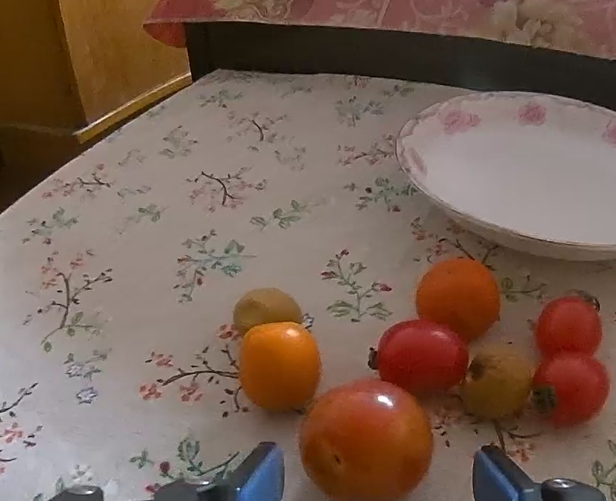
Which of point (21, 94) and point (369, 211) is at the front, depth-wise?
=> point (369, 211)
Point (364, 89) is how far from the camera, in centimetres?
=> 44.9
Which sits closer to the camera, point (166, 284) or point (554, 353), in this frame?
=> point (554, 353)
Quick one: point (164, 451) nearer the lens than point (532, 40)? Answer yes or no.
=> yes
